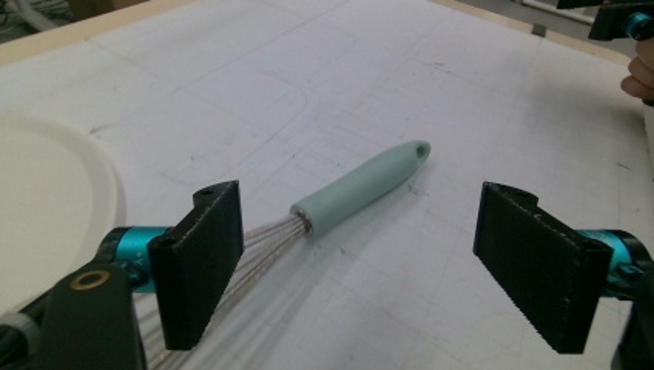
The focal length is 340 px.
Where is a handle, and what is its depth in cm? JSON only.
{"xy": [360, 184], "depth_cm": 21.0}
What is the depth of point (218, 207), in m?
0.09
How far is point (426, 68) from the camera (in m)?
0.36
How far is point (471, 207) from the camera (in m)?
0.23
